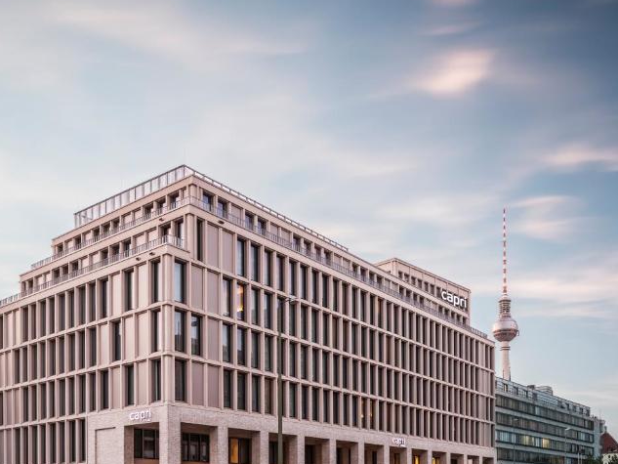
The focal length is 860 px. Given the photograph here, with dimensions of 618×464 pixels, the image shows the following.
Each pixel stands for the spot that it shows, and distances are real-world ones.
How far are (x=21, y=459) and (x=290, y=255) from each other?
31548mm

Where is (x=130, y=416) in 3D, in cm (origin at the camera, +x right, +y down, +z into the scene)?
(-1321, 1367, 6361)

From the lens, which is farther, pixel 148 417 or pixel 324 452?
pixel 324 452

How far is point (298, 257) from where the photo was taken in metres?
77.8

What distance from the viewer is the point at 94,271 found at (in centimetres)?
7084

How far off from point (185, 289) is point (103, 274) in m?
9.15

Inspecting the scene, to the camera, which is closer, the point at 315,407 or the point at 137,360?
the point at 137,360

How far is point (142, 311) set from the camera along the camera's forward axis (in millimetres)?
64584

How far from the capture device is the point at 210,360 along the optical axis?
6537 centimetres

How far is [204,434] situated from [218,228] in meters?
16.4

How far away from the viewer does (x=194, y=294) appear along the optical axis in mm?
64732

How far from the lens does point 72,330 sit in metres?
73.5

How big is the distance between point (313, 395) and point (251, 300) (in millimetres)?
12759

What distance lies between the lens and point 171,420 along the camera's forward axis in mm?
60592

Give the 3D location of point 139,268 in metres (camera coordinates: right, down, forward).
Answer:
(-12.92, 2.78, 65.75)

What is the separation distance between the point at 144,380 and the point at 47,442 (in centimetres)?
1836

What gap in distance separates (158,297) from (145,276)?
190cm

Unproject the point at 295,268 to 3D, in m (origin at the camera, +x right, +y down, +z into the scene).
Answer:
(-1.24, 3.30, 77.90)

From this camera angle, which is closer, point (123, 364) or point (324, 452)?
point (123, 364)

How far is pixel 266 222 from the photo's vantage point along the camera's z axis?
262 feet

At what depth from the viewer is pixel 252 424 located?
68.9 m
